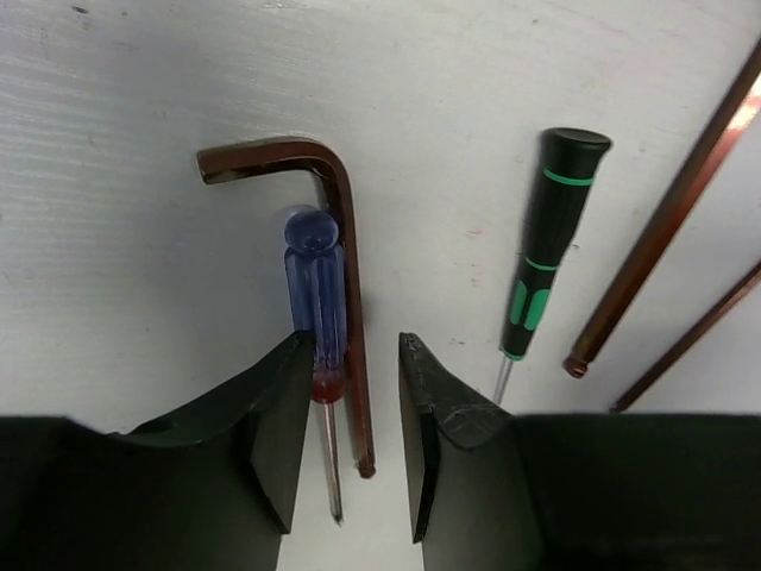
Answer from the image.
Input: If the stubby green-handled screwdriver at (572,151) tows the hex key at (239,161) behind it, which way is the pair heading in the image, right or left?
Output: right
Input: If the gripper moves left in the camera's view, relative to the stubby green-handled screwdriver at (572,151) is it heading toward it or away from it?
Output: away from it
